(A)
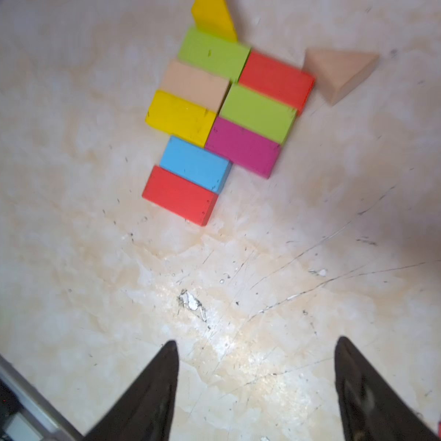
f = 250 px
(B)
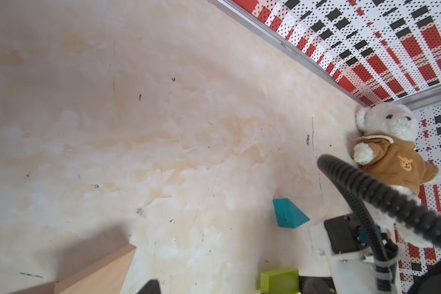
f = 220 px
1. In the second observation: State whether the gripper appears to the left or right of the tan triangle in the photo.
right
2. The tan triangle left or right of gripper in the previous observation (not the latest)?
right
